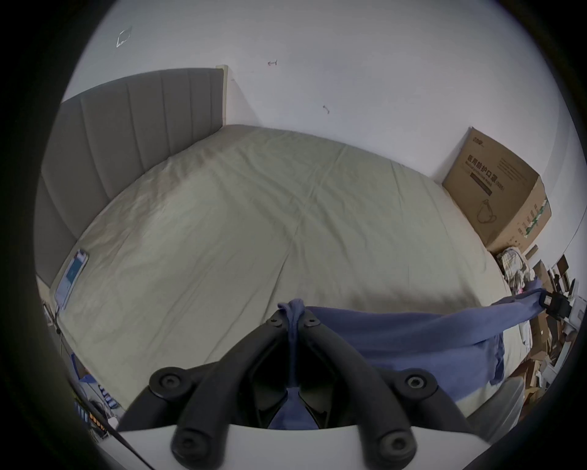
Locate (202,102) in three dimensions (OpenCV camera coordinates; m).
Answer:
(-0.426, -0.621, 0.581)

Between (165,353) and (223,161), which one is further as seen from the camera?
(223,161)

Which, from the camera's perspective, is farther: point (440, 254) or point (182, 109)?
point (182, 109)

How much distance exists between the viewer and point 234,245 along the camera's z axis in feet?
0.980

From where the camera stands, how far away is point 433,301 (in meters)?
0.276

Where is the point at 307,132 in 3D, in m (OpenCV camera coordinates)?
(0.078, -0.596, 0.893)

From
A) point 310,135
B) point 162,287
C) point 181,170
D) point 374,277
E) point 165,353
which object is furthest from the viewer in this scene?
point 310,135

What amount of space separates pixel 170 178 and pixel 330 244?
1.566 ft

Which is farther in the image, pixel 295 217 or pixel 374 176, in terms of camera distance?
pixel 374 176

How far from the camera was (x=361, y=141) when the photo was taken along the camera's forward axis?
868 mm

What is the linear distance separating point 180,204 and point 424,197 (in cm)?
88.5

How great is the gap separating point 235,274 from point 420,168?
48.11 inches

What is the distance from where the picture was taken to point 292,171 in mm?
513

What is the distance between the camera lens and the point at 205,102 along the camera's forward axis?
23.50 inches

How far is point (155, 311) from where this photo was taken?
19.0cm

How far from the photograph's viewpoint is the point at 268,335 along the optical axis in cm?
7.6

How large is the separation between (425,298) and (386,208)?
287 mm

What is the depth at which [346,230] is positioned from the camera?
0.371 meters

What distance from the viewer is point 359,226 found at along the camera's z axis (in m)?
0.389

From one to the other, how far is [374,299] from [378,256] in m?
0.101

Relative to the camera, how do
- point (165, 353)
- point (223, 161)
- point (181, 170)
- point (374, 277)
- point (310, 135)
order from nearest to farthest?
point (165, 353), point (374, 277), point (181, 170), point (223, 161), point (310, 135)

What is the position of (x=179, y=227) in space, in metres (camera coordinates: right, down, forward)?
(-0.233, -0.017, 0.303)

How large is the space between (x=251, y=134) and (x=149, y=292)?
80.0cm
